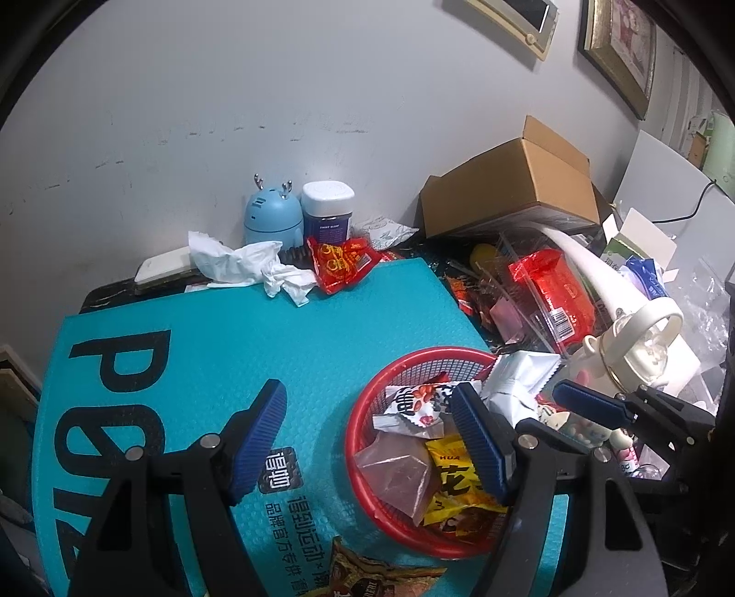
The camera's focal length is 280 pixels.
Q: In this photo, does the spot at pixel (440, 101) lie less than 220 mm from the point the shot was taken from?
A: no
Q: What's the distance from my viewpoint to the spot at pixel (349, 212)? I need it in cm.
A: Depth: 37.7 cm.
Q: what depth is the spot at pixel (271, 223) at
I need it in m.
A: I'd say 0.327 m.
